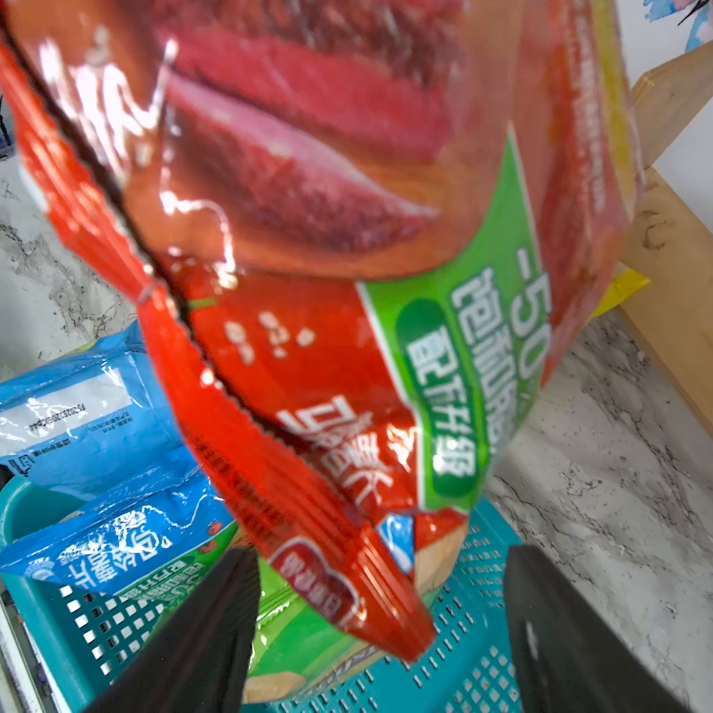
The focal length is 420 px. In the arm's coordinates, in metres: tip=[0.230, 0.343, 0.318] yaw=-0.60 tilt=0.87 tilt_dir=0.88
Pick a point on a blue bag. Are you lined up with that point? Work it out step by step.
Blue bag: at (75, 423)
Spot straight below the gripper: (374, 575)
Error right in the image ~ -0.138 m
Error up in the image ~ 0.052 m
Image right, in the arm's axes = (cos(yaw), sin(yaw)) = (cos(-0.60), sin(-0.60)) = (0.825, -0.565)
Image up, in the arm's axes = (-sin(yaw), cos(yaw)) = (0.565, 0.825)
Move = error right * image right + error up * image up = -0.138 * (0.825, -0.565) + 0.052 * (0.565, 0.825) = (-0.084, 0.121) m
Target = tip + move = (0.230, 0.343) + (-0.084, 0.121) = (0.146, 0.464) m
Length of the move = sqrt((-0.084)**2 + 0.121**2) = 0.147 m
Lined up (within 0.02 m)? 0.147 >= 0.02, so no
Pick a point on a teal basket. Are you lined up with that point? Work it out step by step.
Teal basket: at (88, 631)
Spot straight below the gripper: (374, 575)
Error right in the image ~ -0.157 m
Error up in the image ~ -0.049 m
Image right, in the arm's axes = (cos(yaw), sin(yaw)) = (cos(-0.60), sin(-0.60)) = (0.825, -0.565)
Image up, in the arm's axes = (-sin(yaw), cos(yaw)) = (0.565, 0.825)
Move = error right * image right + error up * image up = -0.157 * (0.825, -0.565) + (-0.049) * (0.565, 0.825) = (-0.157, 0.048) m
Target = tip + move = (0.230, 0.343) + (-0.157, 0.048) = (0.073, 0.391) m
Length of the move = sqrt((-0.157)**2 + 0.048**2) = 0.164 m
Lined up (within 0.02 m)? 0.164 >= 0.02, so no
